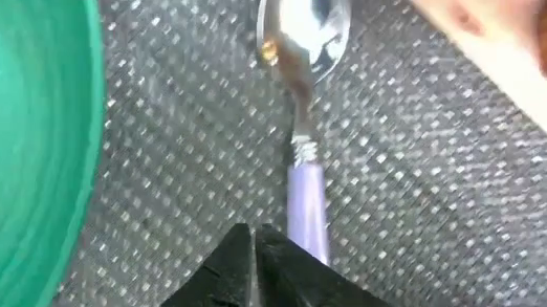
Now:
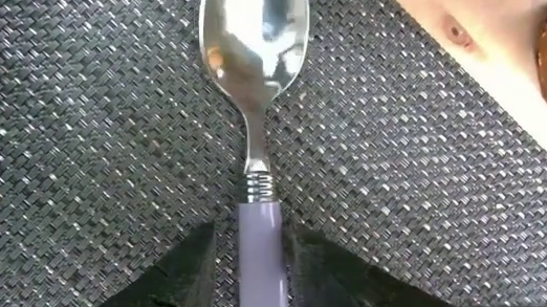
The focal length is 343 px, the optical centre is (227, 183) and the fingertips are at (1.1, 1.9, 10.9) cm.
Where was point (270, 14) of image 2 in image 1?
[317, 11]
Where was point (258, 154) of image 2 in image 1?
[303, 129]
